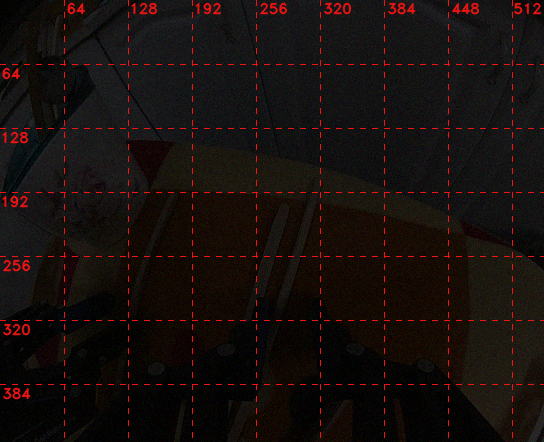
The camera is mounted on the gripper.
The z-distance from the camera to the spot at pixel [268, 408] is 96 millimeters.
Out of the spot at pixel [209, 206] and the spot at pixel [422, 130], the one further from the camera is the spot at pixel [422, 130].
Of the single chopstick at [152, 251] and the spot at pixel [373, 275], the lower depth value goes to the spot at pixel [373, 275].
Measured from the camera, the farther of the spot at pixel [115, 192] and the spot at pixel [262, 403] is the spot at pixel [115, 192].
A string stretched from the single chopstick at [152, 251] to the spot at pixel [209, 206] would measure 56 millimeters.
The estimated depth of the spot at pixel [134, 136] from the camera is 632 millimeters.
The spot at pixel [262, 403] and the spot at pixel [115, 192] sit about 180 millimeters from each other.
